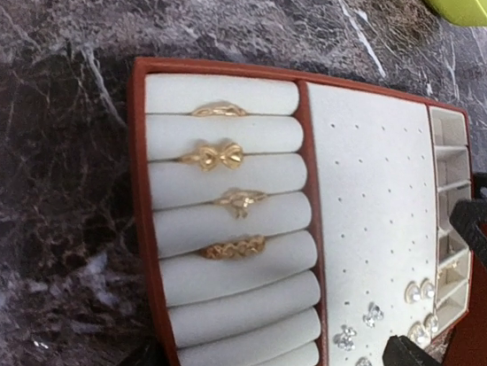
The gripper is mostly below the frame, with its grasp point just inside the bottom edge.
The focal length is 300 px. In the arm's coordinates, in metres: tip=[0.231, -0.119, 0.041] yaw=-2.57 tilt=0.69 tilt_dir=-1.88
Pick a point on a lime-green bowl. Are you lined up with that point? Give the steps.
Lime-green bowl: at (467, 4)
Going straight down, the gripper lands at: (266, 350)
Gap right in the picture ≈ 0.167 m
Gap up in the picture ≈ 0.197 m
Picture right, in the arm's axes = (cos(yaw), sin(yaw)) = (cos(-2.57), sin(-2.57)) = (-0.841, -0.541)
Picture up, in the arm's axes = (-sin(yaw), cos(yaw)) = (0.541, -0.841)
Move = gap right × picture right + gap up × picture up = 0.167 × (-0.841, -0.541) + 0.197 × (0.541, -0.841) = (-0.034, -0.256) m
Goal = tip + move = (0.231, -0.119) + (-0.034, -0.256) = (0.197, -0.375) m
Distance to move = √((-0.034)² + (-0.256)²) = 0.258 m
Lined up (within 0.02 m)? 0.258 ≥ 0.02, so no
